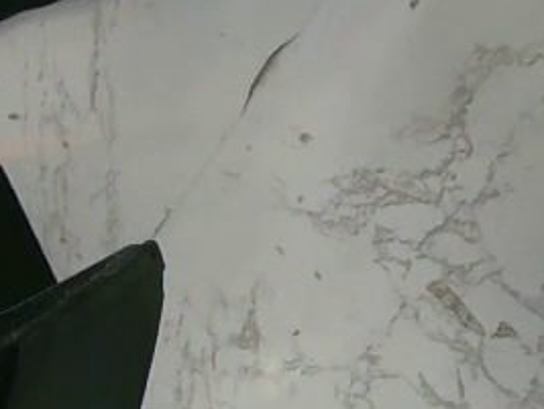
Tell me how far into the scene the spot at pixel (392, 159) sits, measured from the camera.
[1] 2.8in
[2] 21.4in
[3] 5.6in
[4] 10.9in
4
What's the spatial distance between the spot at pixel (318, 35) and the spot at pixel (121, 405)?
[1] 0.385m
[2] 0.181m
2
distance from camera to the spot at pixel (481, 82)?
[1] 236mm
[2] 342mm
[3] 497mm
1
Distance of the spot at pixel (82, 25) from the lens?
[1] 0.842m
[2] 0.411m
2
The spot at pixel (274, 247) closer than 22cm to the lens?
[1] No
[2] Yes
1
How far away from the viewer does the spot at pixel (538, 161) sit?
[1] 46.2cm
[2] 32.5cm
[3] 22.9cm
3
